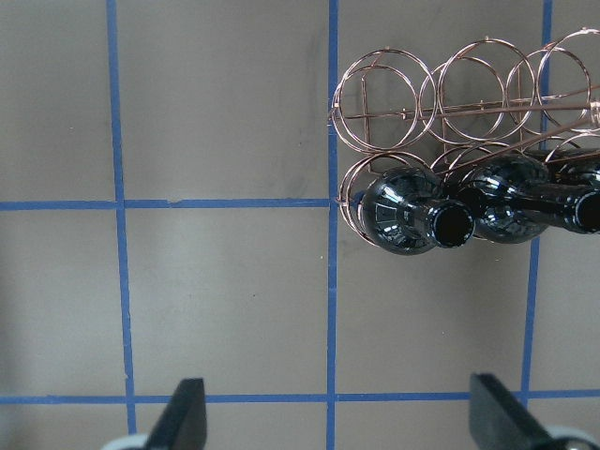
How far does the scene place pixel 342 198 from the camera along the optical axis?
0.452 metres

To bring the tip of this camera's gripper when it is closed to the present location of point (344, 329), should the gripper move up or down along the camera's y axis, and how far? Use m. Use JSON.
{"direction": "down", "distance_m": 0.069}

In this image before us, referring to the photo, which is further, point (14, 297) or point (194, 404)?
point (14, 297)

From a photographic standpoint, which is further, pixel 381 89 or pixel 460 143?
pixel 381 89

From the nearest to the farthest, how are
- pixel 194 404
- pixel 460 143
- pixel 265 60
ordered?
pixel 194 404 → pixel 460 143 → pixel 265 60

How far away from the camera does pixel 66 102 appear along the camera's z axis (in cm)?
48.2

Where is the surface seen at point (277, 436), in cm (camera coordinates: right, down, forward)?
(-3.4, 26.6, 53.6)

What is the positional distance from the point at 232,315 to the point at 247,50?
0.999 ft

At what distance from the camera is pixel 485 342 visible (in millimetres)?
525

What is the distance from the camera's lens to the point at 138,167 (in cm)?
49.3

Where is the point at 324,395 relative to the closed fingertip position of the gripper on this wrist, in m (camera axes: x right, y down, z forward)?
(0.013, 0.152, 0.371)

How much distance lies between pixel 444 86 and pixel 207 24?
0.272 metres

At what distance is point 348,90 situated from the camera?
48.5 cm

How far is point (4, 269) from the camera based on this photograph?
506 millimetres

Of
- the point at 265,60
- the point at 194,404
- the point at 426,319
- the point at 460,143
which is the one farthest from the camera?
the point at 426,319

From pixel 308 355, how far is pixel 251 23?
1.271 ft

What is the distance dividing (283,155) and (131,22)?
0.219 meters

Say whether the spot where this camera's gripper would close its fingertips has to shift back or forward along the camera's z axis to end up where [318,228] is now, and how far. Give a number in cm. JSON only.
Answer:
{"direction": "forward", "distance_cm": 34.5}

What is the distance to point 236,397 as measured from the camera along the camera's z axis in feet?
1.737

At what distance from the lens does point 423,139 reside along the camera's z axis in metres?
0.495

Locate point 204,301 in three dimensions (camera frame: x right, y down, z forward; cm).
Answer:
(-11.9, 9.4, 51.3)

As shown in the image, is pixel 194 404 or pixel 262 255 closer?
pixel 194 404

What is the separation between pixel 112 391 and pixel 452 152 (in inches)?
19.49

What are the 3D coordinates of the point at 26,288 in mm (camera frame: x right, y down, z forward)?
(-329, 78, 509)

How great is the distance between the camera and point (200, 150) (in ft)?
1.612

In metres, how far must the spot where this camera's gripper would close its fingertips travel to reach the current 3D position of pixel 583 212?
0.184

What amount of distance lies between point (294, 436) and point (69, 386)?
0.924ft
